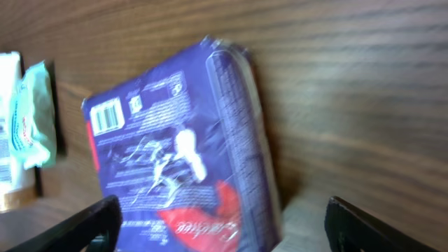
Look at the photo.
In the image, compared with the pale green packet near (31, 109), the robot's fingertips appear lower.
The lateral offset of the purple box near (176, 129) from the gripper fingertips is 2.5 centimeters to the left.
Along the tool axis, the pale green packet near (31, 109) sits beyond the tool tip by 17.0 centimeters.
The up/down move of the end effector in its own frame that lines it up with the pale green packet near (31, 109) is 2.0 centimeters down.
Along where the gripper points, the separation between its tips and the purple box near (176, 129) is 4.1 centimeters.
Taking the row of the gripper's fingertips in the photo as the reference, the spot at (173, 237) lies below it.
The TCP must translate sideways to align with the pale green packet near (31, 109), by 22.0 centimeters to the left.
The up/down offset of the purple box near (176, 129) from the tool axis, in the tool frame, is 1.6 centimeters up.
